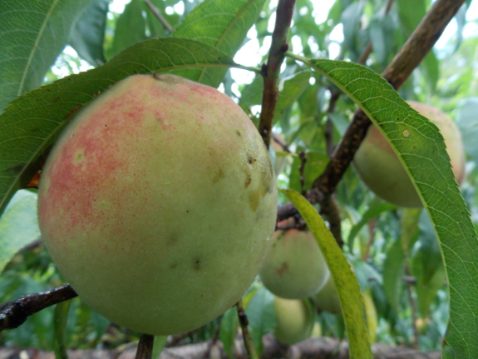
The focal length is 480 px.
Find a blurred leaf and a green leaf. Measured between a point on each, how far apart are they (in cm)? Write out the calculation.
Blurred leaf: at (427, 266), depth ≈ 39.8 cm
Green leaf: at (394, 274), depth ≈ 45.4 cm
Gap across the image ≈ 2.0 cm
Depth gap = 45.4 - 39.8 = 5.6 cm
Distance = √(gap across the image² + depth gap²) = √(2.0² + 5.6²) = 5.9 cm
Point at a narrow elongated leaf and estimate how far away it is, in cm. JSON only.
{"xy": [260, 316], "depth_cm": 45.6}
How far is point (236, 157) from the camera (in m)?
0.216
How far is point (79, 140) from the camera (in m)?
0.214
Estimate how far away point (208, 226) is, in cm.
20.8
